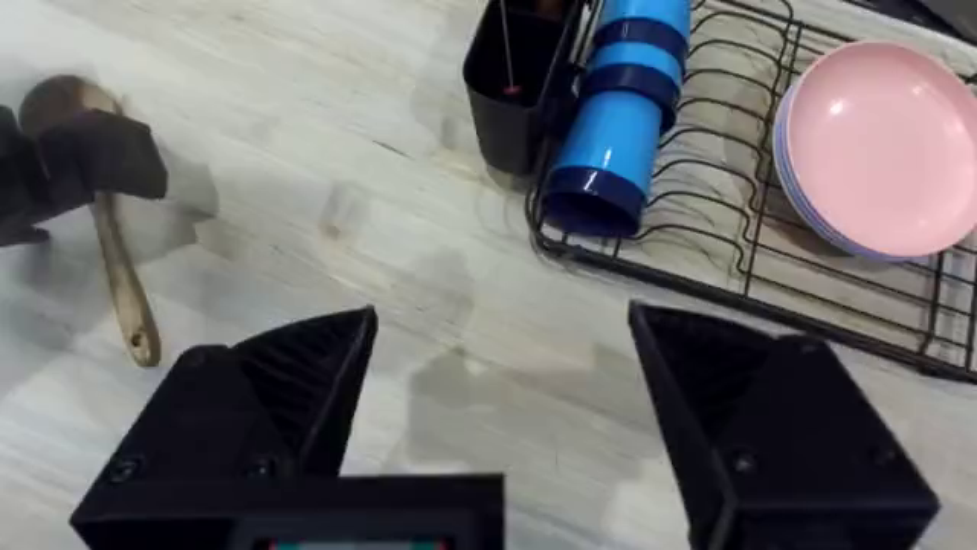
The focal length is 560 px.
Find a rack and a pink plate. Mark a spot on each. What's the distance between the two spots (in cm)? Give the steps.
Rack: pixel (724, 246), depth: about 47.1 cm
Pink plate: pixel (883, 107), depth: about 46.5 cm
Offset across the image: about 17.5 cm
Depth offset = 47.1 - 46.5 = 0.6 cm
Straight-line distance = sqrt(offset across the image^2 + depth offset^2) = sqrt(17.5^2 + 0.6^2) = 17.5 cm
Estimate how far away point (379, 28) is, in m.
0.49
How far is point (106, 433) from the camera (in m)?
0.41
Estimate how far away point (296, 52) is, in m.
0.48
